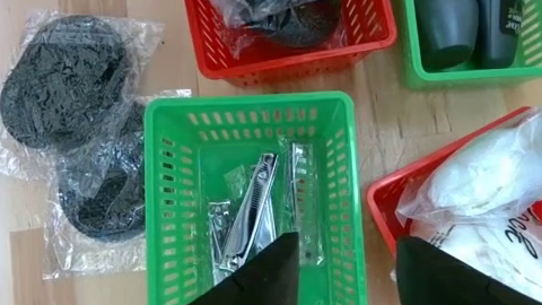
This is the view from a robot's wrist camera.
| range to the green basket at (x=252, y=107) from gripper tips | 12.2 centimetres. |
